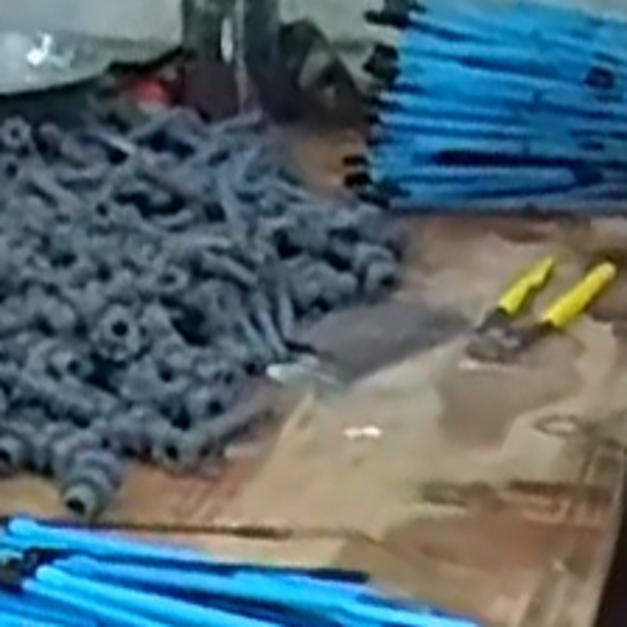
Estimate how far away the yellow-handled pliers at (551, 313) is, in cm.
105.8
